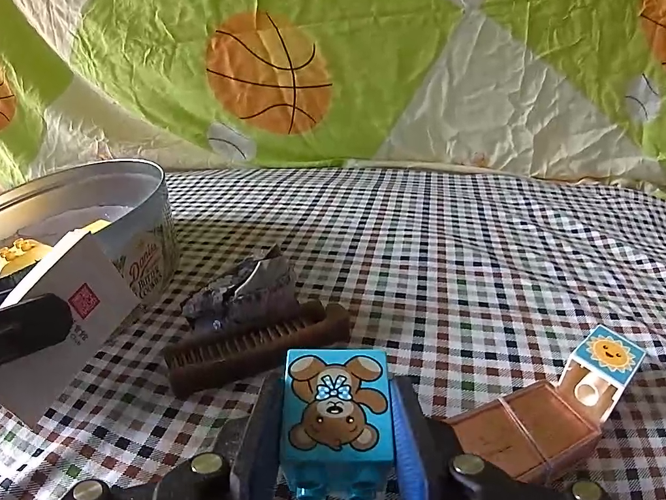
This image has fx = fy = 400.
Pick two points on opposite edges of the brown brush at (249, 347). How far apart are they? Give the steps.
Actual size ≈ 10.0 cm
Edge pixels: (168, 374), (349, 316)
Size in pixels = √((349 − 168)² + (374 − 316)²) = 190 px
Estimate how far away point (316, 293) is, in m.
0.27
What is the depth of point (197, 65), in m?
0.43
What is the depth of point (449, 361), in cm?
20.4
